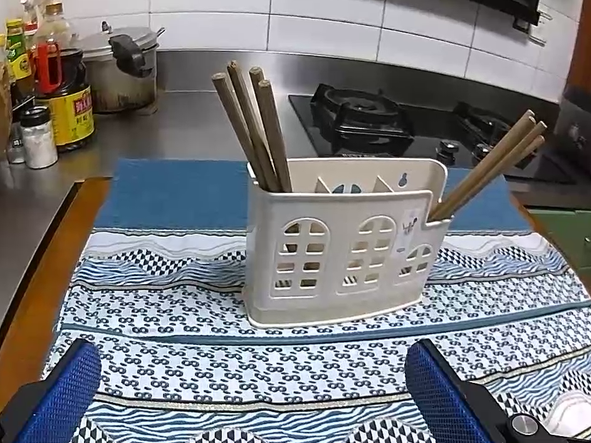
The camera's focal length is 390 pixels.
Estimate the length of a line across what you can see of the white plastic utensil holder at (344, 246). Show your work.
Physical size: about 15.4 cm
Edges: (345, 158), (347, 319)
Size in the image = sqrt((347 - 345)^2 + (319 - 158)^2) = 161 px
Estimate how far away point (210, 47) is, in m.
0.98
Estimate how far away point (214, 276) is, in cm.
41.2
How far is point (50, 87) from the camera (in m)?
0.61
